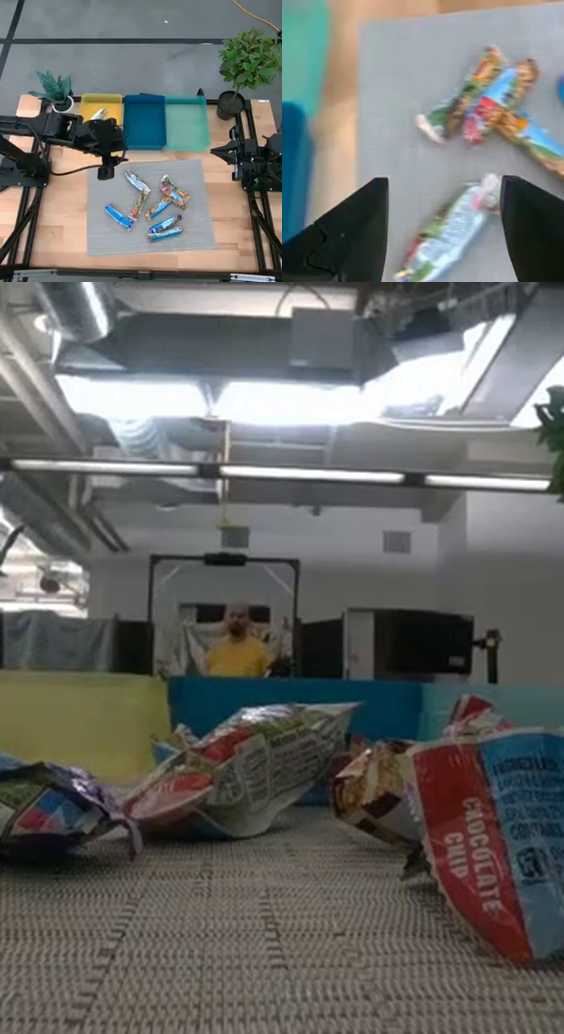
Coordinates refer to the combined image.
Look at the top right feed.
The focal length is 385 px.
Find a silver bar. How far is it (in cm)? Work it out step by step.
Position in the image: (448, 232)
Edge pixels: (435, 217), (466, 250)
Apparent size = √((466 − 435)² + (250 − 217)²) = 45 px
True size ≈ 4.2 cm
Depth = focal length × true size / apparent size = 385 × 4.2 / 45 = 35.9 cm
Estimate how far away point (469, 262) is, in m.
0.37
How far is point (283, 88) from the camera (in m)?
0.47
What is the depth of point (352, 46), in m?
0.49
